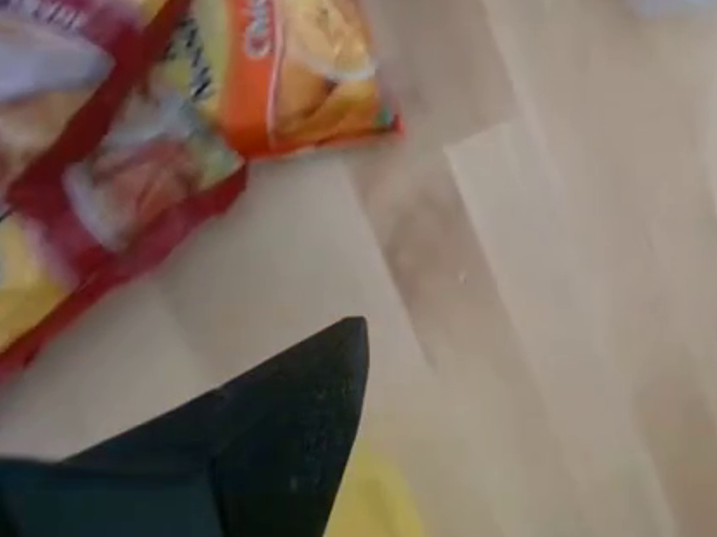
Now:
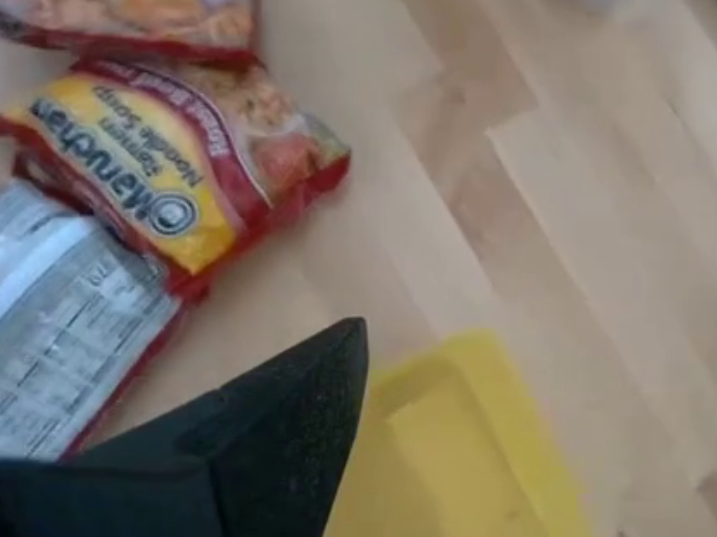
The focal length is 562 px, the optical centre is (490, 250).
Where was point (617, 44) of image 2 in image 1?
[638, 39]
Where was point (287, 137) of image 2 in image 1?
[149, 150]
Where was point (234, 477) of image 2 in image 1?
on the gripper
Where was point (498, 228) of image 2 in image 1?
[441, 279]
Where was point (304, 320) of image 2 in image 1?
[172, 382]
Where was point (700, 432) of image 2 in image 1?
[634, 530]
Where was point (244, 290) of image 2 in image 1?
[91, 340]
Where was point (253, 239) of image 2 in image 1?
[93, 293]
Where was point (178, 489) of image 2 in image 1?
on the gripper
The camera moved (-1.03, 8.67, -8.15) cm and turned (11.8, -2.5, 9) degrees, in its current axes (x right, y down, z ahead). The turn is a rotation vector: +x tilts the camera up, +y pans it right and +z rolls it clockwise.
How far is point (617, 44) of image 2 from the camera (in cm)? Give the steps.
Match in image 1: (638, 39)
Lens distortion: small
Corrected for the turn = (638, 39) rotated by (-11.8, 2.5, -9) degrees = (631, 140)
Shift in y = 140 - 44 = 96 px
Pixels from centre = 140 - 250 = -110 px
Depth = (focal length · move down - pixels from centre · move ahead) / shift = (562 · 8.67 - (-110) · (-8.15)) / 96 = (4872.54 - 896.5) / 96 = 3976.04 / 96 = 41.4 cm
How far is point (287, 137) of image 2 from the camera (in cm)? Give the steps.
Match in image 1: (149, 150)
Lens distortion: small
Corrected for the turn = (149, 150) rotated by (-11.8, 2.5, -9) degrees = (181, 318)
Shift in y = 318 - 137 = 181 px
Pixels from centre = 318 - 250 = 68 px
Depth = (focal length · move down - pixels from centre · move ahead) / shift = (562 · 8.67 - 68 · (-8.15)) / 181 = (4872.54 - (-554.2)) / 181 = 5426.74 / 181 = 30.0 cm
